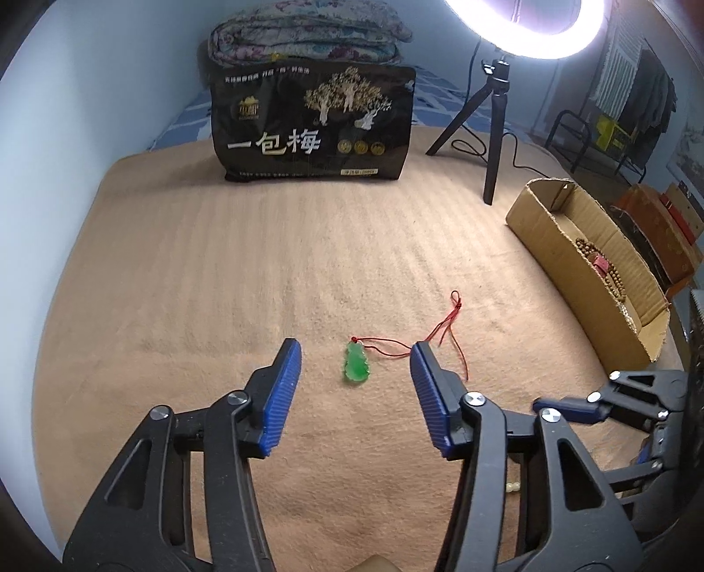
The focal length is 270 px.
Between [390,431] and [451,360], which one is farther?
[451,360]

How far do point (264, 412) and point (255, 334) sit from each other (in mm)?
133

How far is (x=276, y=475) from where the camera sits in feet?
0.448

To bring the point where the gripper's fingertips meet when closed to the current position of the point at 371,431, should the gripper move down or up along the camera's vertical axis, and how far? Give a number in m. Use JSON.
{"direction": "down", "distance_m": 0.069}

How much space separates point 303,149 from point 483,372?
0.971 feet

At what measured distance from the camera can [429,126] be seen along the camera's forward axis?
1.528 feet

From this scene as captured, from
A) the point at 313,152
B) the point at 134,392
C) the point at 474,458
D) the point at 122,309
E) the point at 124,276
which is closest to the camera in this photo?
the point at 474,458

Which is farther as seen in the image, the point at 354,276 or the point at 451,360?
the point at 354,276

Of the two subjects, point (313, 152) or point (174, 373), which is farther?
point (313, 152)

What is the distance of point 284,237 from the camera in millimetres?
256

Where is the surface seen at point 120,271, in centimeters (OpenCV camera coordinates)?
(-24.9, -0.7, 21.1)

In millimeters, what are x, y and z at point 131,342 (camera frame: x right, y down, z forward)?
(-193, 57, 172)

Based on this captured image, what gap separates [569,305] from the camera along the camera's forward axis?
0.233 meters

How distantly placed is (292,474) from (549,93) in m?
2.454

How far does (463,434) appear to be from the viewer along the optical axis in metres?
0.065

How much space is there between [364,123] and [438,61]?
149.6 cm

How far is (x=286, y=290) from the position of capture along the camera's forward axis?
221mm

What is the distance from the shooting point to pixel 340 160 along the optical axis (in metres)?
0.304

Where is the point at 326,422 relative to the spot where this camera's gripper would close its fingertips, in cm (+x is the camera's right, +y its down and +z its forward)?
(-1.8, 6.2, 3.2)

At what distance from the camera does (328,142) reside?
289 mm

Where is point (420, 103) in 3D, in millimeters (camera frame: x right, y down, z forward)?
(184, -476, 617)

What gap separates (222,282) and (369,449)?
0.179 m

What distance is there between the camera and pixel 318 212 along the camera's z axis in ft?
0.924

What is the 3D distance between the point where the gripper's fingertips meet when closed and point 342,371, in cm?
6.4

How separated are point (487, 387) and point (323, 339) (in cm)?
13.5

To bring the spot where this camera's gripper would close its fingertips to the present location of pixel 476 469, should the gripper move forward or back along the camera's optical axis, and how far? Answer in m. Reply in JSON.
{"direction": "back", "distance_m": 0.083}

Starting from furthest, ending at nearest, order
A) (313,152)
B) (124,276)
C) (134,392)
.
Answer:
(313,152)
(124,276)
(134,392)
